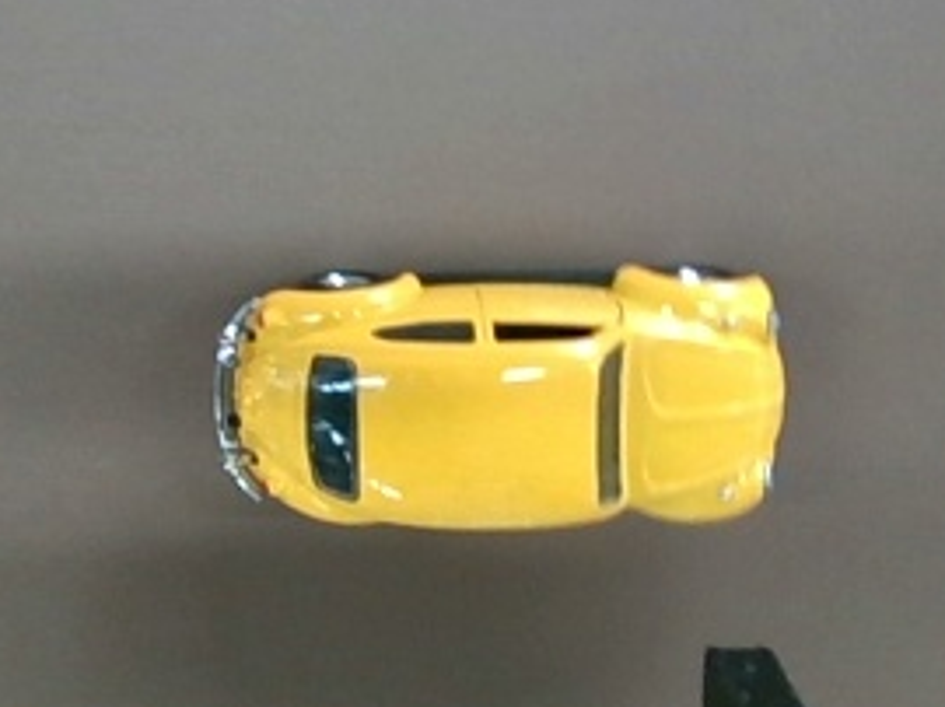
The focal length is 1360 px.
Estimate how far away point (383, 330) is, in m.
0.247
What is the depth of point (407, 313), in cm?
25.2
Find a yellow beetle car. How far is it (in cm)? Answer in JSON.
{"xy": [418, 397], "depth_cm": 24.0}
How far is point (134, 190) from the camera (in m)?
0.267
